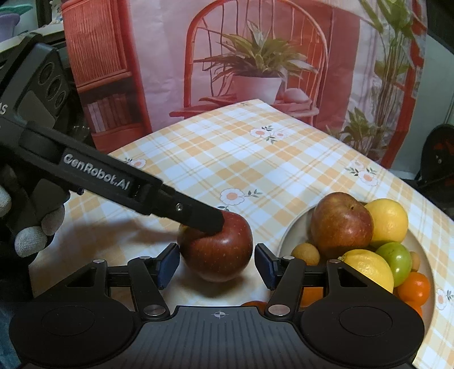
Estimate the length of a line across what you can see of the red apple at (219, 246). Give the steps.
True size ≈ 5.0 cm
Edge pixels: (184, 261), (251, 234)
Apparent size = √((251 − 184)² + (261 − 234)²) = 72 px
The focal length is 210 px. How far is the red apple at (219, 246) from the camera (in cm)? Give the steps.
Depth = focal length × true size ÷ apparent size = 210 × 5.0 ÷ 72 = 14.6 cm
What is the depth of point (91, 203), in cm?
26.7
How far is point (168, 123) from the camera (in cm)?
59.5
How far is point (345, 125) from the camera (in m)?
0.619
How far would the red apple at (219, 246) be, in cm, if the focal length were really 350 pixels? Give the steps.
Depth = focal length × true size ÷ apparent size = 350 × 5.0 ÷ 72 = 24.3 cm
